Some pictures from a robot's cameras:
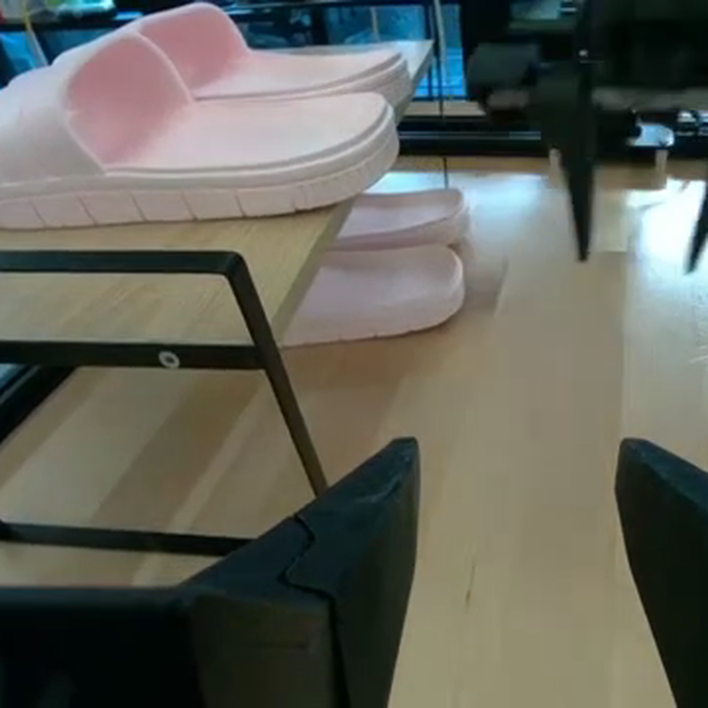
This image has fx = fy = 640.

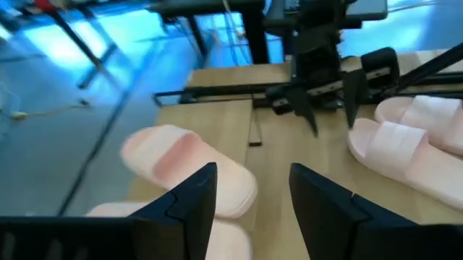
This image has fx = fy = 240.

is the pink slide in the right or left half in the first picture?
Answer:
Left.
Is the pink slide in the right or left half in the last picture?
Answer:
Right.
